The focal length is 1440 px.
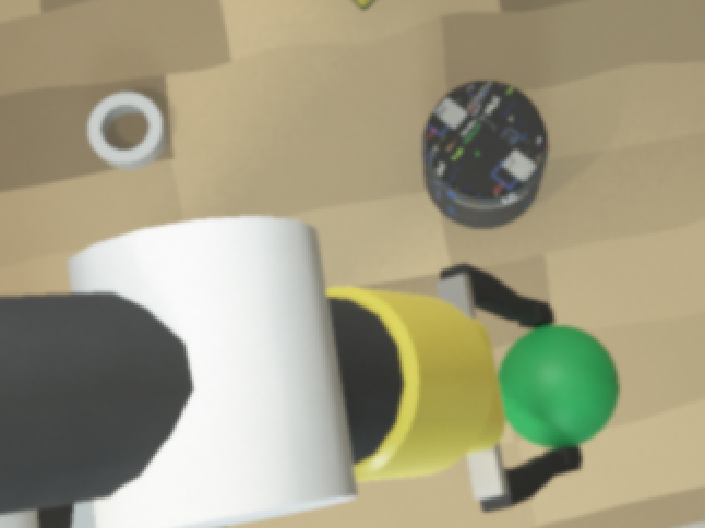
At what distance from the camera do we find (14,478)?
432 mm

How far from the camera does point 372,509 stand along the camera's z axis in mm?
938

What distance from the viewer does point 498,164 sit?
0.875m

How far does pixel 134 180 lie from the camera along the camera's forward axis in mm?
987

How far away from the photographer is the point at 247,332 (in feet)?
1.529

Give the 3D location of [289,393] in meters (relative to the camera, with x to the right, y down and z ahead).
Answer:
(-0.020, 0.041, 0.468)

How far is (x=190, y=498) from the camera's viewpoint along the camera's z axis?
17.86 inches

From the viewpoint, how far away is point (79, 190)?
3.243ft

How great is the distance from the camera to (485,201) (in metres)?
0.889

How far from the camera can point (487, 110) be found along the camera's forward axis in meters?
0.882
